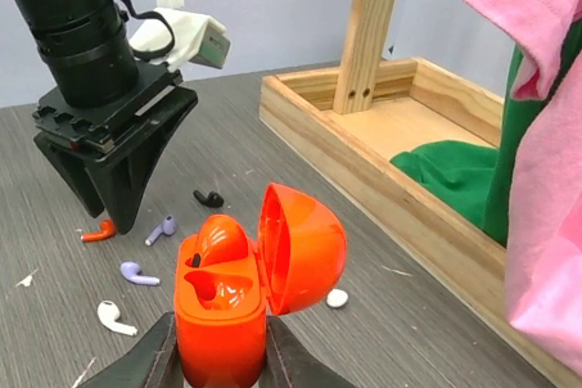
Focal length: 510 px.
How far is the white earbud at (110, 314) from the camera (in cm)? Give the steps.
Physical size ≈ 3.1 cm
Edge pixels: (99, 304), (131, 335)
Apparent size = √((131 - 99)² + (335 - 304)²) = 45 px
Depth = focal length · physical size / apparent size = 510 · 3.1 / 45 = 35.1 cm
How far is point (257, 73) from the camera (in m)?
0.720
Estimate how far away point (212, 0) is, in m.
0.699
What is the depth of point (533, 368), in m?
0.342
